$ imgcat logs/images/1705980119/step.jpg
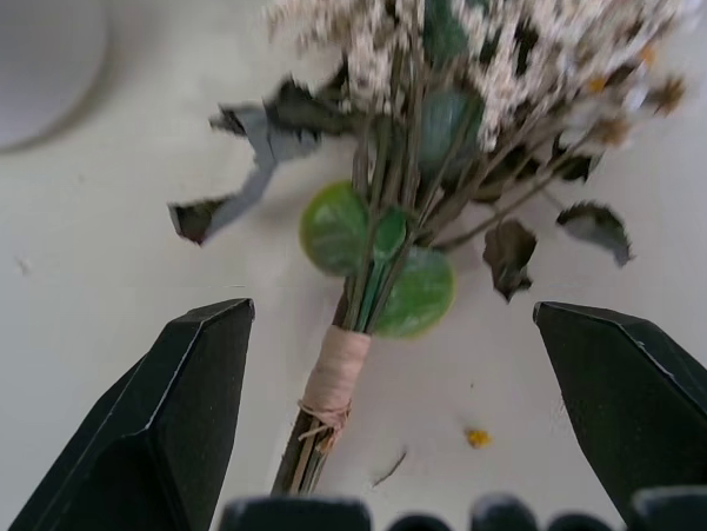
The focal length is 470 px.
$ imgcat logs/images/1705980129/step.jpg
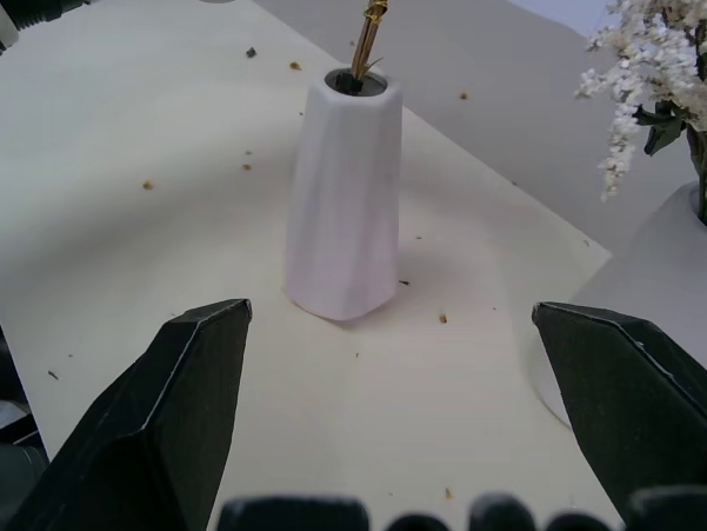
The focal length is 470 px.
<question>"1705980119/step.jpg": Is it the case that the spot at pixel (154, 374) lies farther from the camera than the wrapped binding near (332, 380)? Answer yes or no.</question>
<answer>no</answer>
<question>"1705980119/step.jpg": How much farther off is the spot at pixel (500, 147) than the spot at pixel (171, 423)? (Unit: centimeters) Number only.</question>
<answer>8.1</answer>
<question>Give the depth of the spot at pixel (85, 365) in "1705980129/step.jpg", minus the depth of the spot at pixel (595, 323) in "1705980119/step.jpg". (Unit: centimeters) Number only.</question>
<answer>18.4</answer>
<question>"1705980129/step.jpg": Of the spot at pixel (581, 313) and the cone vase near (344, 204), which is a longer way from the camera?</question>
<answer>cone vase near (344, 204)</answer>
